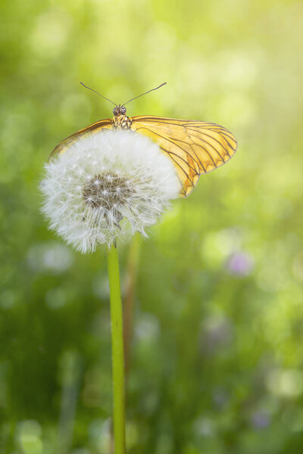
How far is the butterfly located at <171, 140> from me, looking through this camera in inches? No need to be exact. Answer in JSON.
=> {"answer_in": 8}
